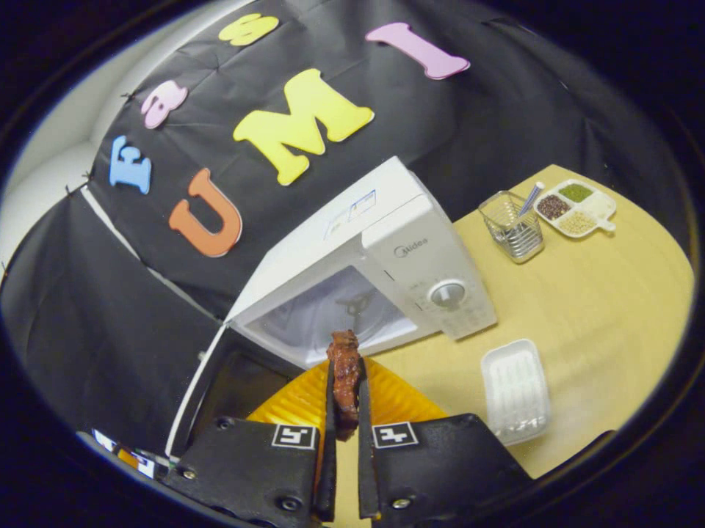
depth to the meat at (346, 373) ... 11.0 cm.
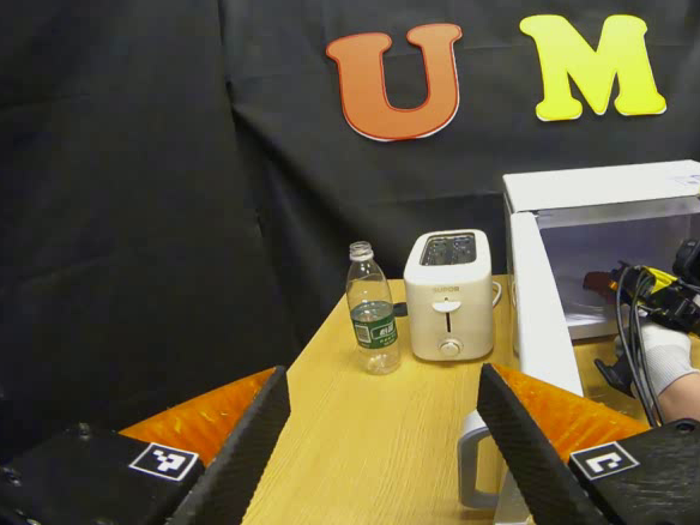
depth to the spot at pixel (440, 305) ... 48.6 cm.
